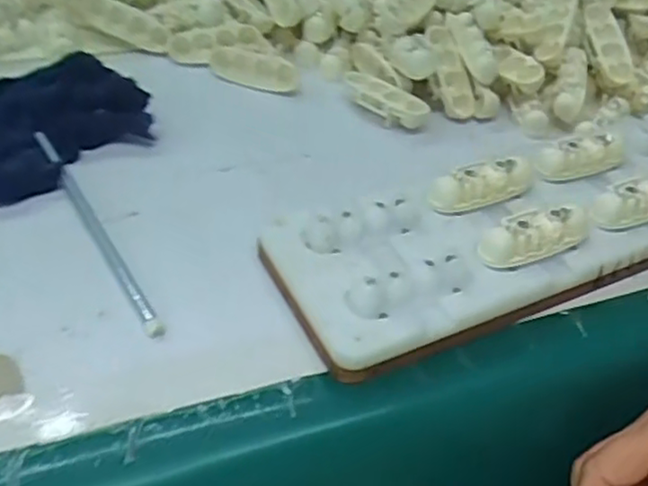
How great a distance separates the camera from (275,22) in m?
0.509

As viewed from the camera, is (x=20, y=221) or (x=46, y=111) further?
(x=46, y=111)

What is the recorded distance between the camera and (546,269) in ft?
1.106

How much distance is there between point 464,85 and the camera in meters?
0.463

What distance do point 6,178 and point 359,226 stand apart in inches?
7.39

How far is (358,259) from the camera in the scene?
336mm

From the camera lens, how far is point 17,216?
372mm

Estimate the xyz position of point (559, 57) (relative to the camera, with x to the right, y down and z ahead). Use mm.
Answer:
(162, -128, 468)

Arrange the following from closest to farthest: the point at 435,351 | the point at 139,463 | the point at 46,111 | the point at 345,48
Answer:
the point at 139,463 → the point at 435,351 → the point at 46,111 → the point at 345,48

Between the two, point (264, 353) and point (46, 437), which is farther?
point (264, 353)

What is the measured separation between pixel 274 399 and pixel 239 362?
26 millimetres

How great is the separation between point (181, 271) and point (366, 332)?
10.5cm

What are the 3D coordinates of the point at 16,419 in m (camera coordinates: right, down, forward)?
(-0.120, 0.069, 0.280)

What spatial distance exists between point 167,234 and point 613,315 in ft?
0.755

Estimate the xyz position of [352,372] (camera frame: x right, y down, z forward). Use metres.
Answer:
(0.012, 0.056, 0.298)

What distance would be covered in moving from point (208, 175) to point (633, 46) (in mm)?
332

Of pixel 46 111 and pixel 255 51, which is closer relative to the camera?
pixel 46 111

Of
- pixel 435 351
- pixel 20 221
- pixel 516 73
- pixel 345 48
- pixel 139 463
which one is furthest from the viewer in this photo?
pixel 345 48

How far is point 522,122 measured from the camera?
465 millimetres

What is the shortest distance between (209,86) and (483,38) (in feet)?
0.627

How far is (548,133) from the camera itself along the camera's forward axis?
18.25 inches

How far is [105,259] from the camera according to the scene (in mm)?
346

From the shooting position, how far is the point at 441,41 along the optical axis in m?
0.471
